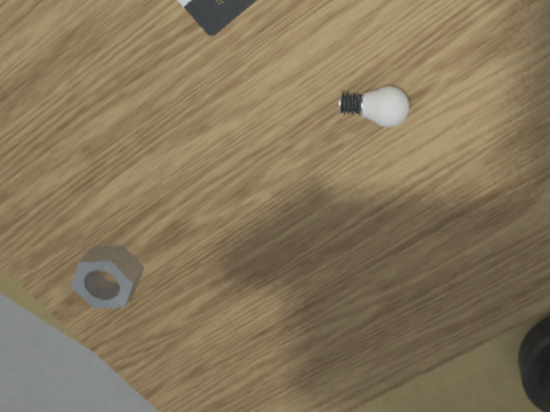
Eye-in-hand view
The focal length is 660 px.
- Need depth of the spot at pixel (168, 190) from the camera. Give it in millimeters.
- 461 millimeters
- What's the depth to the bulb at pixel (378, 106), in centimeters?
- 37.8 centimeters
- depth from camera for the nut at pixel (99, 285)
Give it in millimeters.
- 500 millimeters
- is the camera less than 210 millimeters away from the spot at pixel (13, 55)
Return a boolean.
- false
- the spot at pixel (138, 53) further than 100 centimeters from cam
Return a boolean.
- false
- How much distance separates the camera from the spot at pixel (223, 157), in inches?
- 17.3 inches
